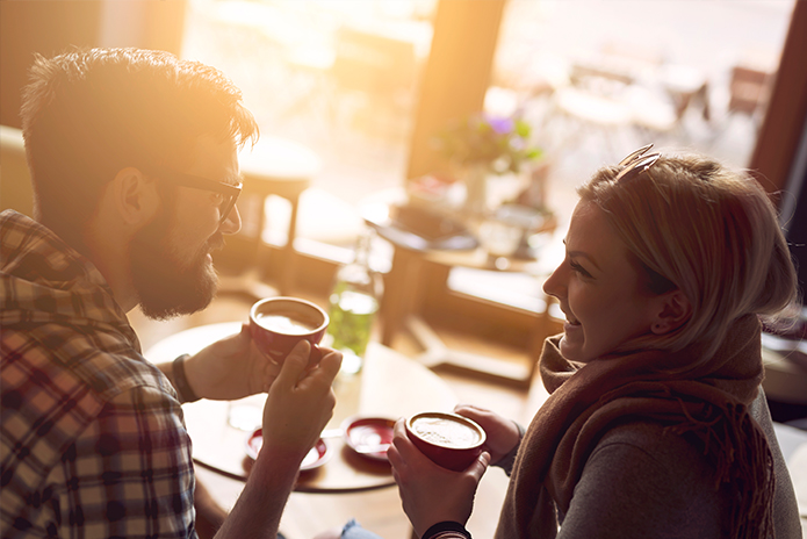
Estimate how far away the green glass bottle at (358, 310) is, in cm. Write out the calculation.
Edge pixels: (368, 229), (347, 374)
True size ~ 35.1 cm
Size in pixels = sqrt((368 - 347)**2 + (374 - 229)**2) = 147 px
Focal length ~ 750 px
Distance = focal length * true size / size in pixels = 750 * 35.1 / 147 = 179.1 cm
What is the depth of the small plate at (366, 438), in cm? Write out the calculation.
Edge pixels: (343, 436), (393, 436)
True size ~ 10.0 cm
Size in pixels = 393 - 343 = 50 px
Distance = focal length * true size / size in pixels = 750 * 10.0 / 50 = 150.0 cm
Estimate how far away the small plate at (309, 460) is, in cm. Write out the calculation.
Edge pixels: (245, 443), (329, 457)
True size ~ 16.0 cm
Size in pixels = sqrt((329 - 245)**2 + (457 - 443)**2) = 85 px
Distance = focal length * true size / size in pixels = 750 * 16.0 / 85 = 141.2 cm
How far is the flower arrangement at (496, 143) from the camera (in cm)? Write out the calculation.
Edge pixels: (437, 141), (542, 152)
True size ~ 39.8 cm
Size in pixels = sqrt((542 - 437)**2 + (152 - 141)**2) = 106 px
Distance = focal length * true size / size in pixels = 750 * 39.8 / 106 = 281.6 cm
